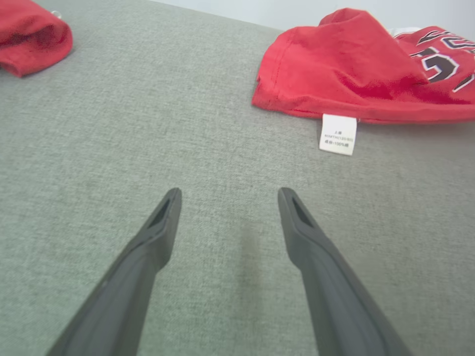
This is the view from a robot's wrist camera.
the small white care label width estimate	1 inch
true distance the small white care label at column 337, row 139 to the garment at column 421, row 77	4 inches
